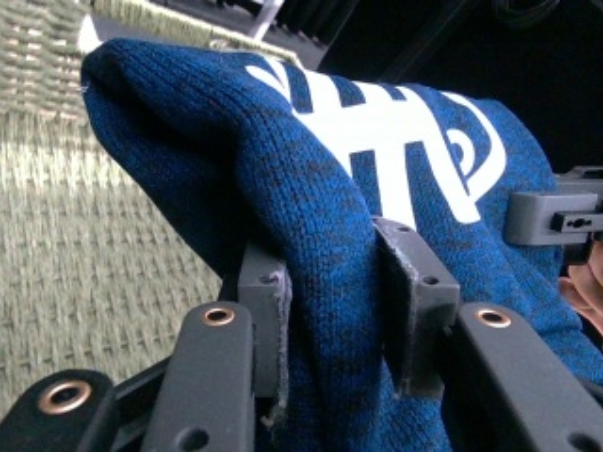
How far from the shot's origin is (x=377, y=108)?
148mm

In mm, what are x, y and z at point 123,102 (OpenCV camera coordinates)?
(-44, -30, 99)

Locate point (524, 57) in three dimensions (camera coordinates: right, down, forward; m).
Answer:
(0.748, -0.565, 1.374)

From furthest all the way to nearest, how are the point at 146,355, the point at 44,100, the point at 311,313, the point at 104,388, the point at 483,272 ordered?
the point at 44,100 → the point at 146,355 → the point at 483,272 → the point at 311,313 → the point at 104,388

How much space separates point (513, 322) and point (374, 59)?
6.157ft

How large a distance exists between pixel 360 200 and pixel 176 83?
0.049m

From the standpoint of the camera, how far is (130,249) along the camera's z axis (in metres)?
0.291

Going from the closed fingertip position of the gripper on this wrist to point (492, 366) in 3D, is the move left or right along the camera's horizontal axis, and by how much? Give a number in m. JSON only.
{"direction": "right", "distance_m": 0.019}

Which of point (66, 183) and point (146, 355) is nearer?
point (146, 355)

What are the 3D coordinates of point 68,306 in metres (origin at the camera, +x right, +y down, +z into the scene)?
(-0.143, 0.049, 0.247)

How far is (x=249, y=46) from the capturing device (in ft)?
1.090

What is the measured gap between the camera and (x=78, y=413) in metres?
0.052

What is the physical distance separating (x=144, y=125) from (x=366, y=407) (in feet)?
0.271

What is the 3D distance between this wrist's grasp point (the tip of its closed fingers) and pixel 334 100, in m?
0.054

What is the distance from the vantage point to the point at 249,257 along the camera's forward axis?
3.38 inches

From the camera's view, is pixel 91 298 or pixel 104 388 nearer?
pixel 104 388

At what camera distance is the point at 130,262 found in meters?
0.286

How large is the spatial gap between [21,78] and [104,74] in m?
0.246

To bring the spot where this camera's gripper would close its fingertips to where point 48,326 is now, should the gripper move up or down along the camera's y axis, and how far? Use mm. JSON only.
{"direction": "down", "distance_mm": 51}

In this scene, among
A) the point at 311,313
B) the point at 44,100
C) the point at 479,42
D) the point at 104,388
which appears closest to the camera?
the point at 104,388

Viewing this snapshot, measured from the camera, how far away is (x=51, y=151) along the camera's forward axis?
30.0cm

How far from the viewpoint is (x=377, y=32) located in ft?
5.681

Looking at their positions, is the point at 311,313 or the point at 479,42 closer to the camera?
the point at 311,313

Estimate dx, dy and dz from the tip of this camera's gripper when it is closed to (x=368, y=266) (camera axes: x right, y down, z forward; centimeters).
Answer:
(0.7, 0.1, -2.4)

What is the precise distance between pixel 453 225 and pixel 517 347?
9.1 cm

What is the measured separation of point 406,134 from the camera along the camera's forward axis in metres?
0.156

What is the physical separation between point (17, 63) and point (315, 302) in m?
0.296
